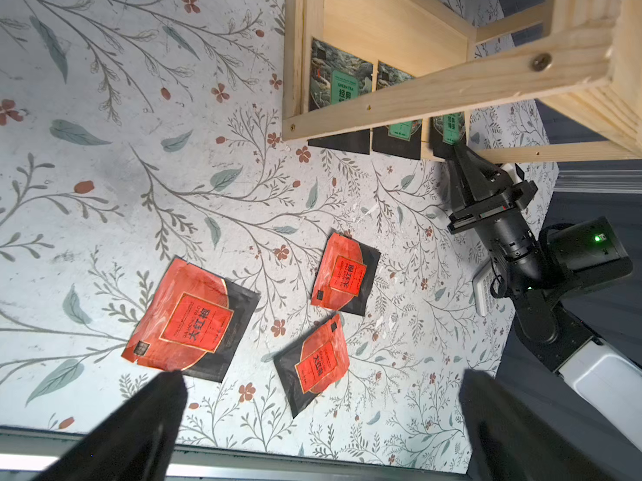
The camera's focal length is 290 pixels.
does the gripper need to shift left to line up with the orange-red-fronted packet at pixel 187,335
(1) Yes
(2) No
-> 1
does the gripper need to shift left to line up with the orange-red packet at pixel 350,259
(1) Yes
(2) No
-> 2
How much further along its pointing direction must the tool tip go to reach the level of the orange-red-fronted packet at pixel 187,335?
(1) 2.7 in
(2) 1.7 in
(3) 4.5 in
-> 3
How far is the orange-red packet at pixel 350,259 in front of your fingers, counting only the direction they point?
(1) 8.9 in
(2) 4.8 in
(3) 16.4 in
-> 1
